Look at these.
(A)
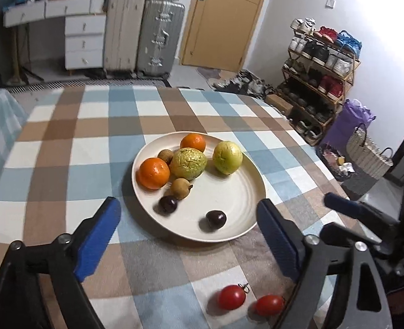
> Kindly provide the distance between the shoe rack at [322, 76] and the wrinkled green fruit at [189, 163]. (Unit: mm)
1695
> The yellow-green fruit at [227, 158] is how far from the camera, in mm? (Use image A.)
287
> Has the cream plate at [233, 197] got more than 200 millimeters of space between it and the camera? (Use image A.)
yes
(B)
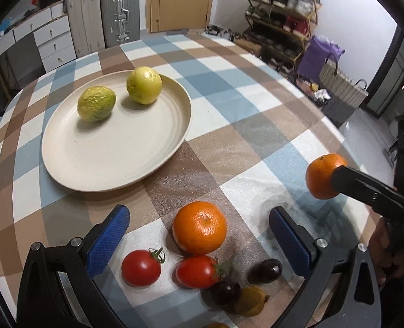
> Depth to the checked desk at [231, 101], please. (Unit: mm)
242
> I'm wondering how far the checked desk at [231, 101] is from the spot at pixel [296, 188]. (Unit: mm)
156
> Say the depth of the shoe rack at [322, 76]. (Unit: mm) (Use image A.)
1311
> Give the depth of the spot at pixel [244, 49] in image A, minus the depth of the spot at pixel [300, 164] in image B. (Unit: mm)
2058
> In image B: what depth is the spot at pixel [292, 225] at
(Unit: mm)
83
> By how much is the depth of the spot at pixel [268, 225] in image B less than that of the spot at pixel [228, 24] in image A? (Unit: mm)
1741
